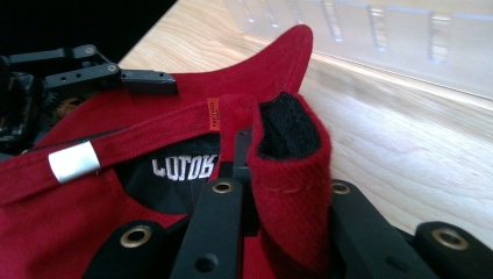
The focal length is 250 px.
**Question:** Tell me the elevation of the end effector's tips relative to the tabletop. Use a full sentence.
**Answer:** To bring its tips level with the tabletop, the hand must descend 101 mm.

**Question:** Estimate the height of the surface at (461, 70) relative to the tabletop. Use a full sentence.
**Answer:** Relative to the tabletop, the height of the surface at (461, 70) is 24 mm.

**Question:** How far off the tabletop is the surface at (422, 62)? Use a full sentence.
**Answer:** Measured up from the tabletop, the surface at (422, 62) is at 23 mm.

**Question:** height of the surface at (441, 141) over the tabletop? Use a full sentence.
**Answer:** Measured up from the tabletop, the surface at (441, 141) is at 0 mm.

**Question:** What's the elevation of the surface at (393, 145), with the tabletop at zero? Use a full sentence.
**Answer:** The surface at (393, 145) is 0 mm above the tabletop.

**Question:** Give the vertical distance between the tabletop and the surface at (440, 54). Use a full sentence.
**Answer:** The surface at (440, 54) is 34 mm above the tabletop.

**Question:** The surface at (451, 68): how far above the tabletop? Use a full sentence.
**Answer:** Measured up from the tabletop, the surface at (451, 68) is at 23 mm.

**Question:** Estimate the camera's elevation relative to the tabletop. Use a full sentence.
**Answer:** The lens's height over the tabletop is 196 mm.

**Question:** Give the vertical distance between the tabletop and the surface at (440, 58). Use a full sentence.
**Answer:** Relative to the tabletop, the height of the surface at (440, 58) is 30 mm.

